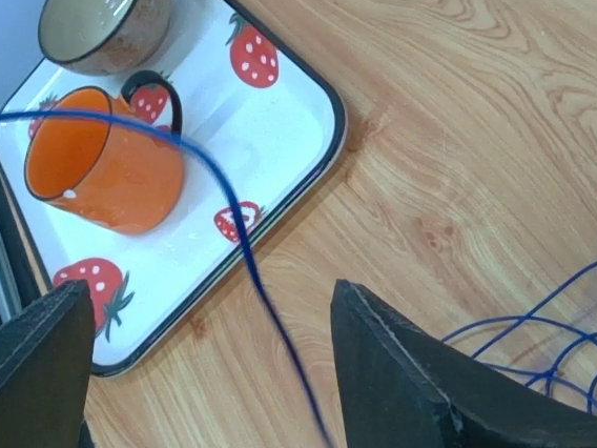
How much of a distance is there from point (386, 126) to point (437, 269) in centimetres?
10.3

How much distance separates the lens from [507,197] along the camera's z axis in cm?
38.5

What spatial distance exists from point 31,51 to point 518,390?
0.711m

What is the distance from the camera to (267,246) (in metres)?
0.454

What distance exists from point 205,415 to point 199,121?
225 mm

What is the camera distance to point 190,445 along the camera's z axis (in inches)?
16.91

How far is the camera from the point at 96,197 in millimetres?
452

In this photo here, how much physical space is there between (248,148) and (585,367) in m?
0.259

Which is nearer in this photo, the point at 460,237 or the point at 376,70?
the point at 460,237

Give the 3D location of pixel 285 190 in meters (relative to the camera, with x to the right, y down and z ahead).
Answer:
(-0.010, -0.022, 0.457)

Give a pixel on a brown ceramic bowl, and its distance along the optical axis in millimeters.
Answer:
(104,1), 592 millimeters

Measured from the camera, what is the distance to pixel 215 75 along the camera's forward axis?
0.535m

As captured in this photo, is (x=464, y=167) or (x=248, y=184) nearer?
(x=464, y=167)

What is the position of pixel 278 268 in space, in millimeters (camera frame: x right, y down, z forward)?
(-15, 29, 444)

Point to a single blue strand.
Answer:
(250, 261)

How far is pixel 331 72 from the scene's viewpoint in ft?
1.574

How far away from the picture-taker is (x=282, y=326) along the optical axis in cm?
42.7

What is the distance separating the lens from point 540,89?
0.397 metres
